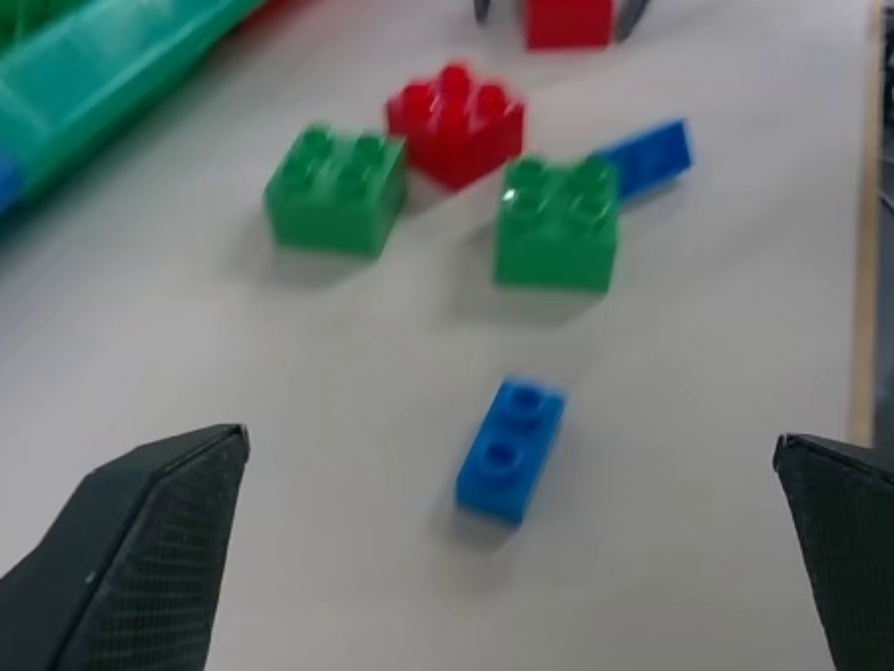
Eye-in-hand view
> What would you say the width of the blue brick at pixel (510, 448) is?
17 mm.
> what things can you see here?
there are blue, green and red toy bricks, a shiny teal object in the corner, a pale table and two dark gripper jaws.
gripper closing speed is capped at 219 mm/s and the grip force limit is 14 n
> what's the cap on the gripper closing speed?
the closing speed is capped at 219 mm/s.
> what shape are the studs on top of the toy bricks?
they're round, like short little cylinders.
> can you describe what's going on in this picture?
a gripper with two dark jaws is open over a pale tabletop, with a toy brick sitting between them. more colorful toy bricks are scattered further back, and part of a shiny teal object shows in the top left corner. the whole view is a bit blurry.
